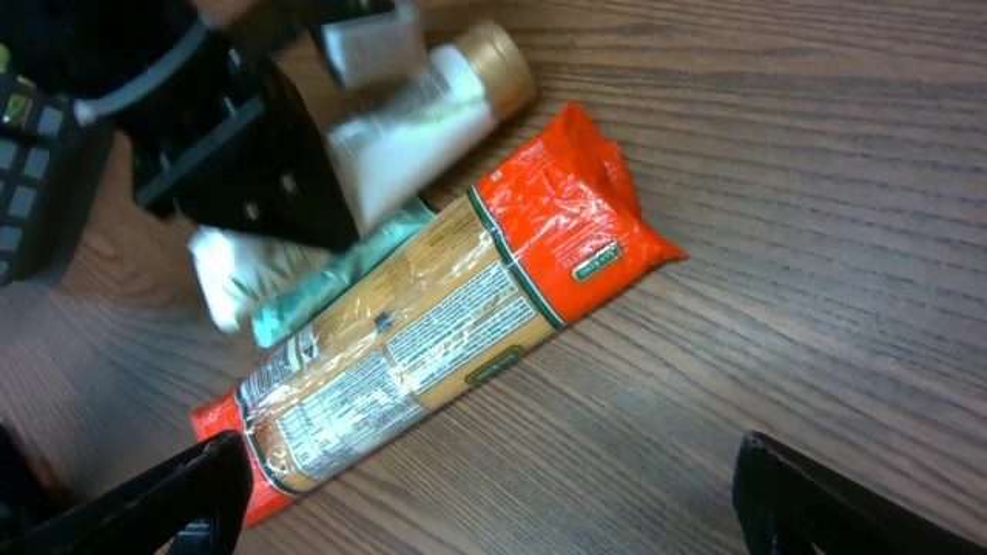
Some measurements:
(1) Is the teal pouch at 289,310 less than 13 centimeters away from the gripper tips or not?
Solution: No
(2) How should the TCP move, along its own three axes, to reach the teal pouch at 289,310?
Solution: Left by 12.0 centimeters, down by 7.1 centimeters, forward by 18.9 centimeters
